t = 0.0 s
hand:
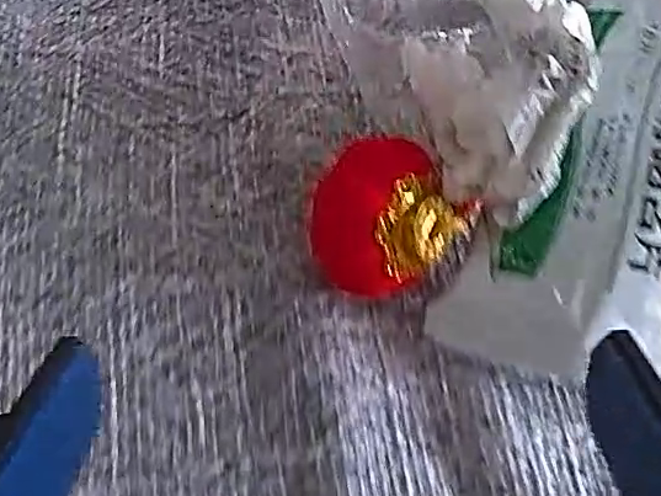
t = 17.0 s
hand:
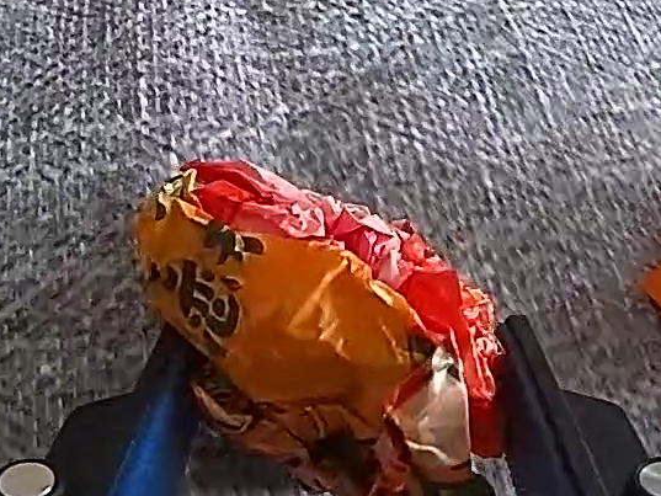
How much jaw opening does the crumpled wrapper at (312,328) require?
Edge to edge, the crumpled wrapper at (312,328) spans 39mm.
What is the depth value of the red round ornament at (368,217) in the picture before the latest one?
The red round ornament at (368,217) in the picture before the latest one is at a depth of 165mm.
